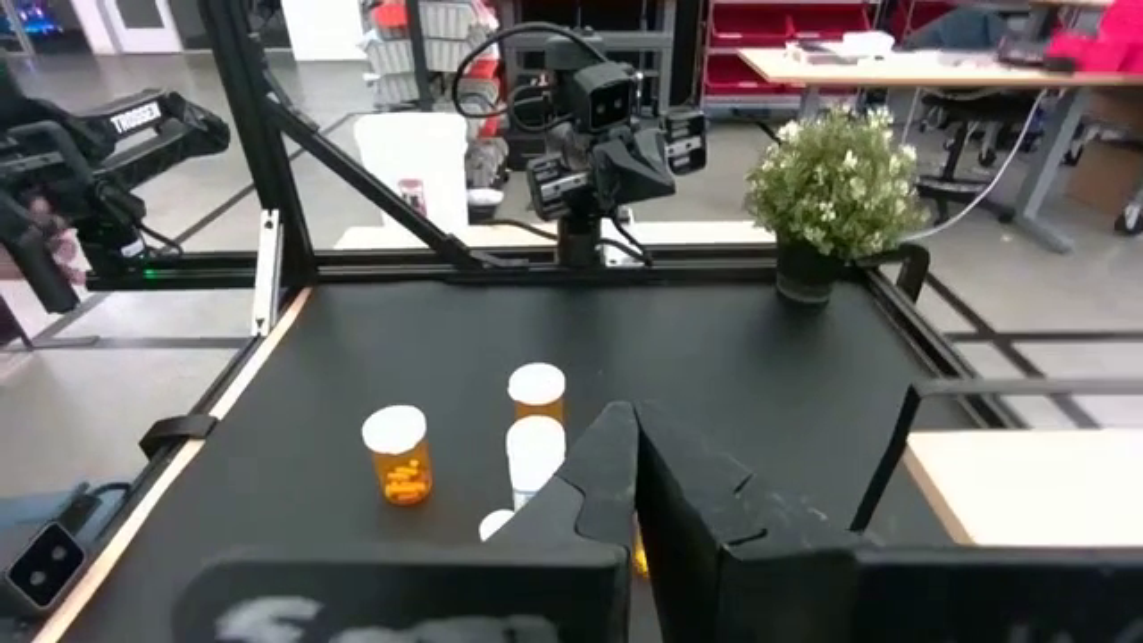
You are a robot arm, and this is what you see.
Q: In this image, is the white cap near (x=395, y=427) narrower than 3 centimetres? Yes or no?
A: No.
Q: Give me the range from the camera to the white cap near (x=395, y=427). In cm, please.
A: Looks like 43.0 centimetres.
